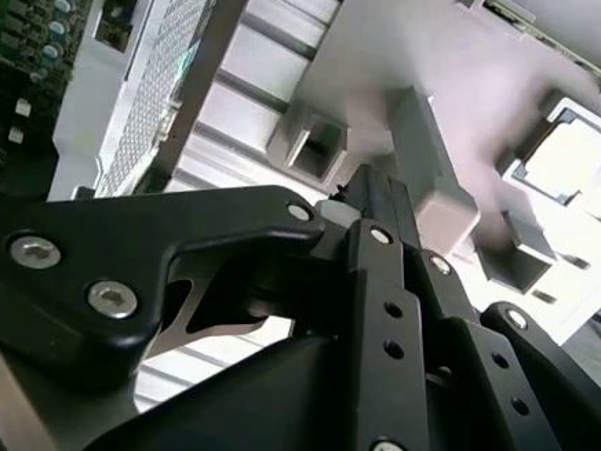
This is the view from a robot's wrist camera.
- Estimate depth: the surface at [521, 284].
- 37.8 cm.
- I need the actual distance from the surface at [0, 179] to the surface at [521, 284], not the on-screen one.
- Somewhere around 34.3 cm.
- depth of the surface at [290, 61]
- 34.6 cm or so.
